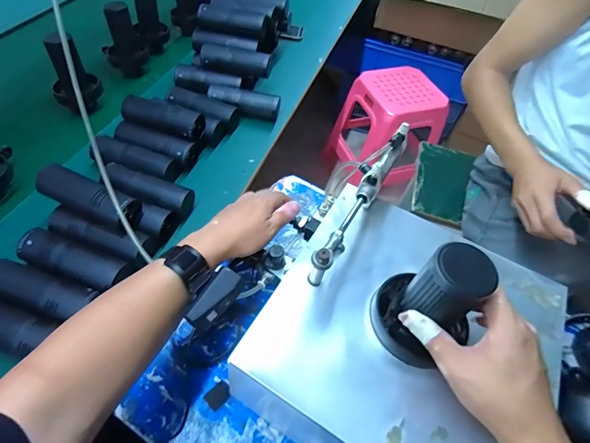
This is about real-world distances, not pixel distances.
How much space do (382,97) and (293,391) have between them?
131.5cm

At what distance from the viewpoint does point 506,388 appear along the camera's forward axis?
31.9cm

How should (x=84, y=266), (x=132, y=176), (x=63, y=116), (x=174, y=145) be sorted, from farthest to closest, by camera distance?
(x=63, y=116) > (x=174, y=145) > (x=132, y=176) > (x=84, y=266)

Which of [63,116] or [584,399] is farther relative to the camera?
[63,116]

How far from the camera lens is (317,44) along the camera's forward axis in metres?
1.06

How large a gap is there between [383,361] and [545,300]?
227 mm

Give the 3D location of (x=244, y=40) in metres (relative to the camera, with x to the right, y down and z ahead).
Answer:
(-0.123, -0.443, 0.858)

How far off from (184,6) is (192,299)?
0.95 metres

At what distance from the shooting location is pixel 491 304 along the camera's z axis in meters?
0.35

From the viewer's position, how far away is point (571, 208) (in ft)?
1.93

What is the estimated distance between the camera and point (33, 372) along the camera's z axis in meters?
0.29

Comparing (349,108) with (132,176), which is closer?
(132,176)

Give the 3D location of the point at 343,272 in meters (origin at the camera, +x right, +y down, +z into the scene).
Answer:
(0.058, 0.061, 0.462)

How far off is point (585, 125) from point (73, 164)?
0.96 m

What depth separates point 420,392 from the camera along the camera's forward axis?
0.39 metres

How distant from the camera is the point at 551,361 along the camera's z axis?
1.431ft

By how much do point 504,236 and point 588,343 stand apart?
0.660 feet

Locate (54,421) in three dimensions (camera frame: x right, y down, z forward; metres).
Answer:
(-0.192, 0.158, 0.287)

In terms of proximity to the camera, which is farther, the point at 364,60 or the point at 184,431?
the point at 364,60

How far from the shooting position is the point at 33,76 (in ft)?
2.35

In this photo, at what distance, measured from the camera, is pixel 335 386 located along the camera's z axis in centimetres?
38.9

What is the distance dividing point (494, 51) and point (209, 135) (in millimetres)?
566

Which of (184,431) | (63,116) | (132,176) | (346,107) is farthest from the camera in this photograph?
(346,107)
